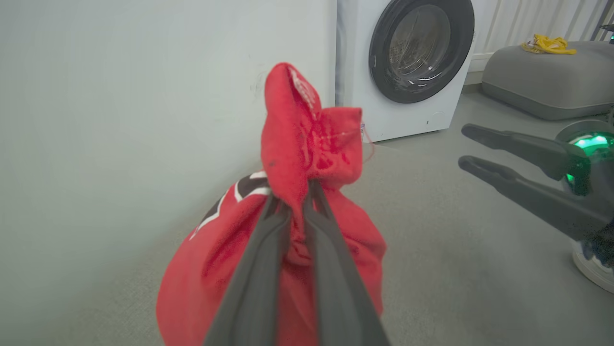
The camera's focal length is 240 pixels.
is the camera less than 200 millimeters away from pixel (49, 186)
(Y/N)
N
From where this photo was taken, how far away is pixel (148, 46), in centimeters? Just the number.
42.7
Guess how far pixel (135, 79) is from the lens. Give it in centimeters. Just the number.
42.3
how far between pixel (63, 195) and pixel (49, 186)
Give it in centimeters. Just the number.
2.7
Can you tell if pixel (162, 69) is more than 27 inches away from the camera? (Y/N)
N
